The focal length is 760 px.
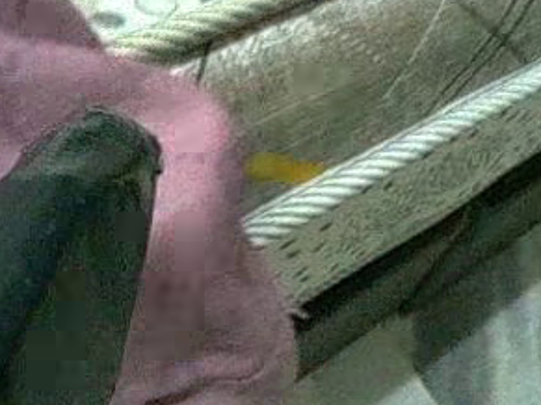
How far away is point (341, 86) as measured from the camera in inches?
9.31

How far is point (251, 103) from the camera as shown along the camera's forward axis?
0.219 meters

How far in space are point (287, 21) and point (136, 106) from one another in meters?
0.079

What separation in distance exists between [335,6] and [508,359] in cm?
52.2

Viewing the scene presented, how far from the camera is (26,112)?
0.450ft

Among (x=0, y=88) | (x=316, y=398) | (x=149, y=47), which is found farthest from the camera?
(x=316, y=398)

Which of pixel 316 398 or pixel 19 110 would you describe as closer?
pixel 19 110

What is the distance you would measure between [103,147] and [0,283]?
0.092ft

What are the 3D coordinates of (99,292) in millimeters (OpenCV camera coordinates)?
(-18, 9, 82)

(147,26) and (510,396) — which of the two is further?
(510,396)

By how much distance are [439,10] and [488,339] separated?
0.486 m

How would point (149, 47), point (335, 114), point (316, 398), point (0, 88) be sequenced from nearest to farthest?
point (0, 88) → point (149, 47) → point (335, 114) → point (316, 398)

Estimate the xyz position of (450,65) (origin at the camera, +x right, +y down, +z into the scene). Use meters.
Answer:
(0.064, -0.048, 0.262)

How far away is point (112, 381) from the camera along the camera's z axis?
0.302 ft

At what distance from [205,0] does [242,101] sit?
0.031 m

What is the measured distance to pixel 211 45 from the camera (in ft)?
0.688

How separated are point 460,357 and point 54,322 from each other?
2.079ft

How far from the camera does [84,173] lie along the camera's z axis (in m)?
0.080

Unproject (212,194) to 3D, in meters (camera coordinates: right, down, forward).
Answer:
(-0.011, -0.002, 0.151)

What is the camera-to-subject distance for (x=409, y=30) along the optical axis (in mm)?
242

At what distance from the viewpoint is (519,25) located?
271 mm

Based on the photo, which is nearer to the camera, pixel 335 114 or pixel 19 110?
pixel 19 110

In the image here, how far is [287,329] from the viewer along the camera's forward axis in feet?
0.606
